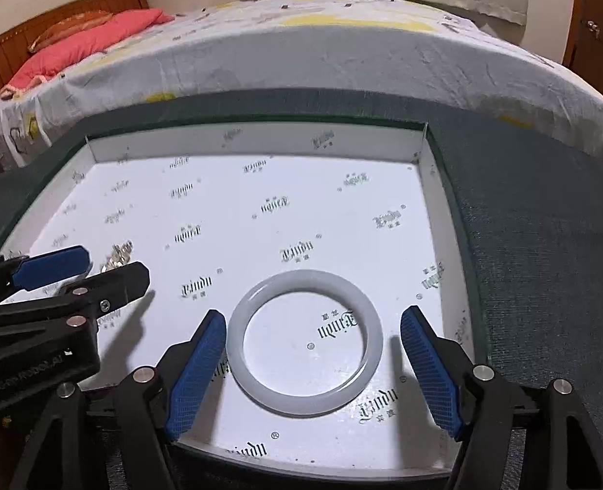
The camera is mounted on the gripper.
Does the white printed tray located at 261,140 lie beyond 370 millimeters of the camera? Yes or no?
no

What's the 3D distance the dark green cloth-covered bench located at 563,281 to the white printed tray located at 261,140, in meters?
About 0.241 meters, straight-line.

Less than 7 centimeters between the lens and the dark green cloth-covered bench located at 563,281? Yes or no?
no

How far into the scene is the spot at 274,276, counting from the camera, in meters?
Looks like 0.147 meters.

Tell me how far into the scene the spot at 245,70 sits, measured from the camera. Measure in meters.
About 0.383 meters from the camera.

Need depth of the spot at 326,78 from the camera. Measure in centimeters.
Looks like 36.4 centimeters.

